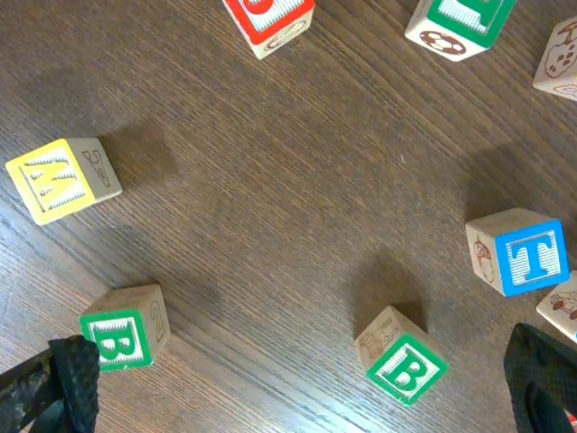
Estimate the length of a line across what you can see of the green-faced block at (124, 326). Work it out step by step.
Real size ≈ 4.0 cm
Edge pixels: (118, 290), (131, 367)
Apparent size = √((131 - 118)² + (367 - 290)²) = 78 px
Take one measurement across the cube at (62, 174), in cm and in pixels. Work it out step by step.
Real size ≈ 3.0 cm
Edge pixels: (49, 144), (78, 209)
Apparent size = √((78 - 49)² + (209 - 144)²) = 71 px
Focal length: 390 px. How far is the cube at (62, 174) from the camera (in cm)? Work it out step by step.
Distance from the camera = focal length × real size / apparent size = 390 × 3.0 / 71 = 16.5 cm
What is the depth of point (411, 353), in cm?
18.5
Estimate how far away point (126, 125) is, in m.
0.193
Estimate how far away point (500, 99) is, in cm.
19.1
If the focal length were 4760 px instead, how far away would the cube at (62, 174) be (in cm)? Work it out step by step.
Distance from the camera = focal length × real size / apparent size = 4760 × 3.0 / 71 = 201.1 cm
